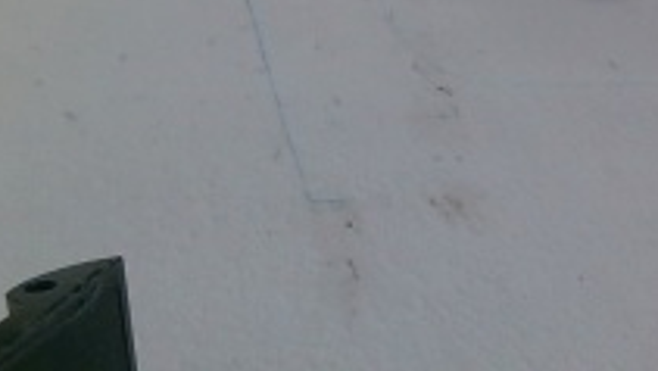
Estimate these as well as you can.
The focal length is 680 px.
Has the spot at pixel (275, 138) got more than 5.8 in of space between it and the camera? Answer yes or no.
yes

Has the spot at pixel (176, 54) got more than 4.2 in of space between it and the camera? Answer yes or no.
yes

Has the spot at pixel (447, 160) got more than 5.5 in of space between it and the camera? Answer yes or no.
yes

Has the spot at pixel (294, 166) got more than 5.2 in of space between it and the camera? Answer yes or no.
yes

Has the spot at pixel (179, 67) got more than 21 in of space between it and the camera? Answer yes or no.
no

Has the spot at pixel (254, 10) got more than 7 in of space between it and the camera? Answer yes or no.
yes

